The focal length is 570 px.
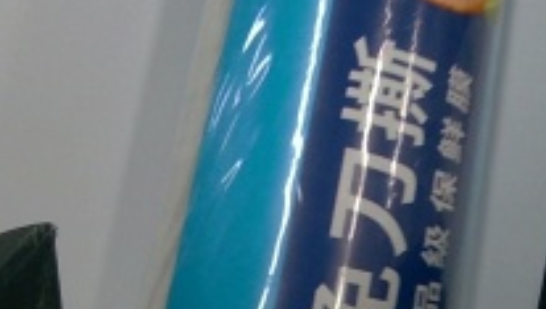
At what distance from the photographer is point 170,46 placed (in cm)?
15.9

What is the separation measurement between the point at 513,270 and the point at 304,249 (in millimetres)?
71

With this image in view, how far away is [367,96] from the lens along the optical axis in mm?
92

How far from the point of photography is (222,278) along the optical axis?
0.087 meters

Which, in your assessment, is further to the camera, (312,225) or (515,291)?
(515,291)

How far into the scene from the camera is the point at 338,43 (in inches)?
3.69

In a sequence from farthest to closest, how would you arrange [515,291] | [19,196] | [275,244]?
[19,196], [515,291], [275,244]

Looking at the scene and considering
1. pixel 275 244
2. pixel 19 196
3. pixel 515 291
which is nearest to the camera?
pixel 275 244

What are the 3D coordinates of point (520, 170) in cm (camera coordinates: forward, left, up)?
(13.9, -5.8, -0.4)

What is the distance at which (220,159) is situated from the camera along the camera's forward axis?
0.094 m

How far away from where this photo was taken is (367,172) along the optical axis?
0.291 ft

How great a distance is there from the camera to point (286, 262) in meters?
0.084

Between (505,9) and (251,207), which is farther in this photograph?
(505,9)

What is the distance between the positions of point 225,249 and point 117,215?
0.226 ft

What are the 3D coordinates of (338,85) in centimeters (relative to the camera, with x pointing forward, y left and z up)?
(9.2, -1.0, 1.0)

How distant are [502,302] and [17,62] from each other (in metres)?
0.144

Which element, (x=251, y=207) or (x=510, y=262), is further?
(x=510, y=262)

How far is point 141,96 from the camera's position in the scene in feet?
0.513

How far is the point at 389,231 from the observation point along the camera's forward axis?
8.7 cm

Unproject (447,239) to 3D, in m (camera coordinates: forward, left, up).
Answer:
(0.092, -0.028, -0.014)

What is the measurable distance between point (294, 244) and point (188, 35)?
0.300ft

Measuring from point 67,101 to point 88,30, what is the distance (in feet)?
0.071
